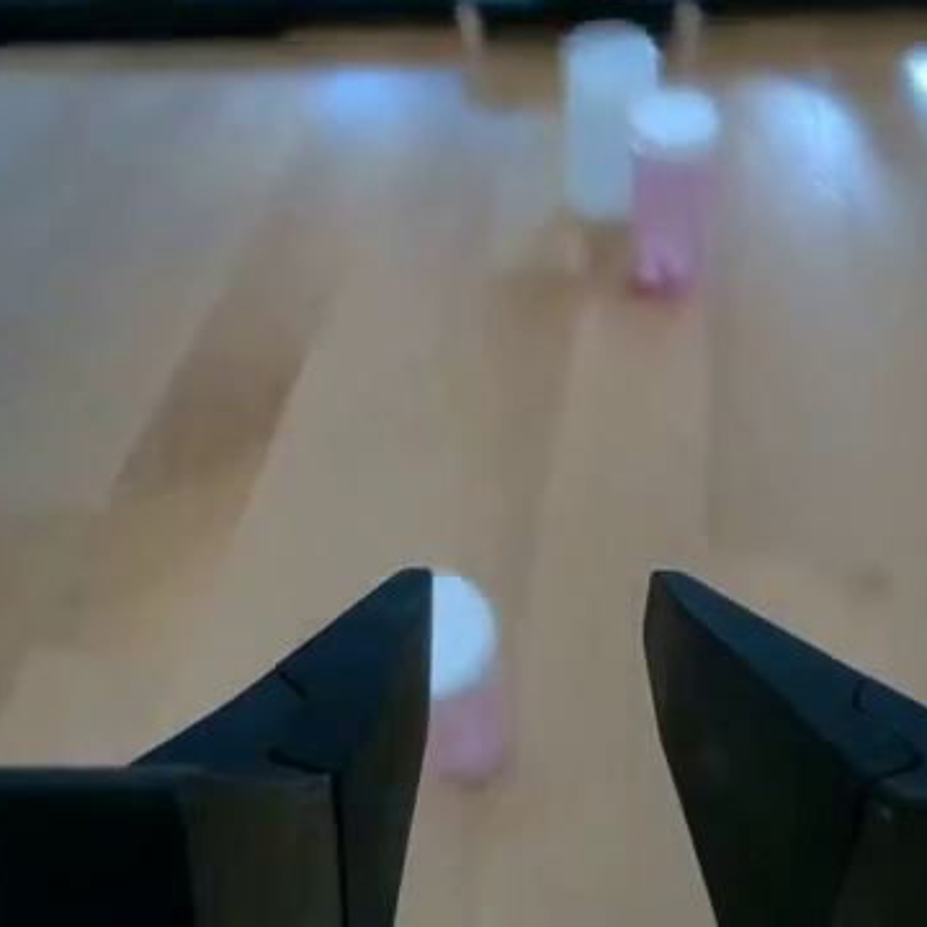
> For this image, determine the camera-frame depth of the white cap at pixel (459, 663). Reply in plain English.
The white cap at pixel (459, 663) is at a depth of 16 centimetres.
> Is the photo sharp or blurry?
The photo is blurry, with soft edges on the objects and the wooden surface.
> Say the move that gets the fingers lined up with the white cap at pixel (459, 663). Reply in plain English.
Getting the TCP in line with the white cap at pixel (459, 663) takes 1 centimetre left and 3 centimetres down.
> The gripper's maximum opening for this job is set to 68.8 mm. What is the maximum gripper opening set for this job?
68.8 mm
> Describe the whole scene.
A dark two-jawed gripper is open above a light wooden surface. A small pink object with a white top is beside the left jaw and partly hidden by it. Farther back, another pink object with a white top stands next to a taller whitish cylinder.
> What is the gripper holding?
Nothing; its jaws are open.
